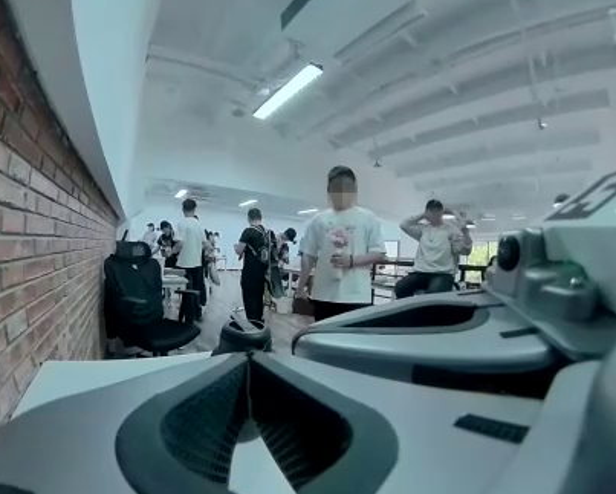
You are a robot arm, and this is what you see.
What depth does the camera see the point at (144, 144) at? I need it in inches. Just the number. 102.1
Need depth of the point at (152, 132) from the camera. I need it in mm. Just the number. 2615
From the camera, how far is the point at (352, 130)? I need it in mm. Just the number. 4193
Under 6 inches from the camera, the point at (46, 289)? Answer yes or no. No
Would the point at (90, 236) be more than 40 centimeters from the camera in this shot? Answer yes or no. Yes
